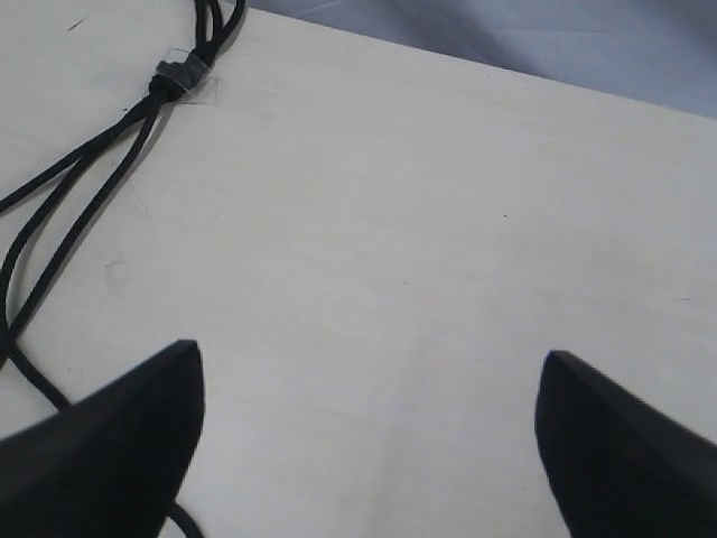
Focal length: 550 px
**How far is the surface at (143, 358) from the surface at (408, 271)?**
About 6.7in, straight-line.

**Which one is less deep in the scene, the surface at (356, 130) or the surface at (408, 271)?**
The nearer one is the surface at (408, 271).

**The surface at (110, 34) and the surface at (580, 75): distance?**
I'd say 20.8in.

**Is the surface at (580, 75) nearer to the camera than the surface at (143, 358), or the other way round?**
The closer one is the surface at (143, 358).

